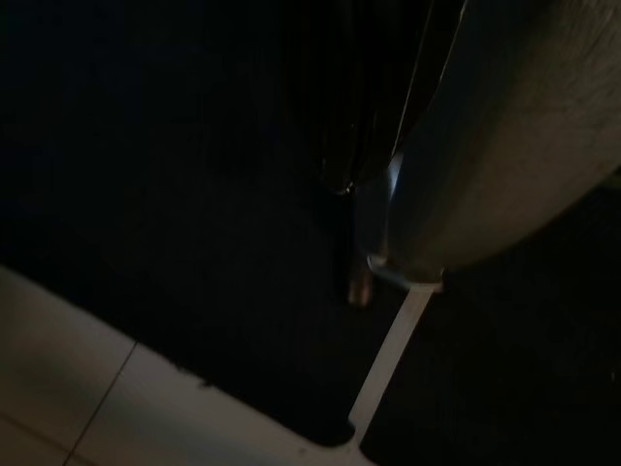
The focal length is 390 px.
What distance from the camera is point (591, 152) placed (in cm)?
10.7

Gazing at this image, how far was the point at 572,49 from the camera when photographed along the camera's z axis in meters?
0.089

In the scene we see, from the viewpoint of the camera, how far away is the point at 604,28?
0.266 feet

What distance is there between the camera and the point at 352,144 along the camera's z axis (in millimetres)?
87

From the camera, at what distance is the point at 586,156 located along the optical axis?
10.8cm

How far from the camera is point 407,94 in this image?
0.074 m
